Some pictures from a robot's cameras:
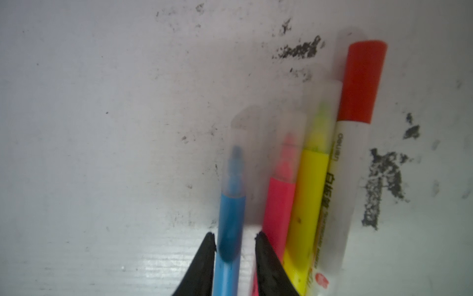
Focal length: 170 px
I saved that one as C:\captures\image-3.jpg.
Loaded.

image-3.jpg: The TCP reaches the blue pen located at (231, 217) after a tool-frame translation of 0.1 centimeters to the left, 1.0 centimeters up and 0.6 centimeters forward.
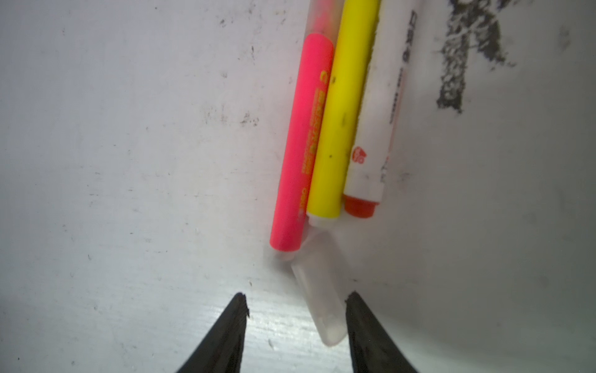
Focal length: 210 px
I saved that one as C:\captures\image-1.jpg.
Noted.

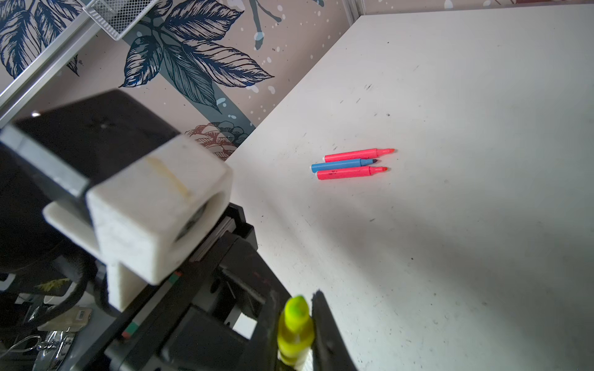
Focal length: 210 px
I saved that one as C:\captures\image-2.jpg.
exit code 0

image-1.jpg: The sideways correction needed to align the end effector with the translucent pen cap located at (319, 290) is 1.2 centimeters to the right.
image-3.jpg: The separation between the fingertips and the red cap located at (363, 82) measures 10.5 centimeters.
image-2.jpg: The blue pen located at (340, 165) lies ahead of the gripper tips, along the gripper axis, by 27.4 centimeters.
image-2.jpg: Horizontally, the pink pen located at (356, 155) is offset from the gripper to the right.
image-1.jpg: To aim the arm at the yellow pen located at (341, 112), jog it 2.1 centimeters to the right and 7.2 centimeters up.
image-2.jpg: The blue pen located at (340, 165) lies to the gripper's right.
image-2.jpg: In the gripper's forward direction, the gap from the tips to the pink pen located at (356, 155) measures 27.5 centimeters.
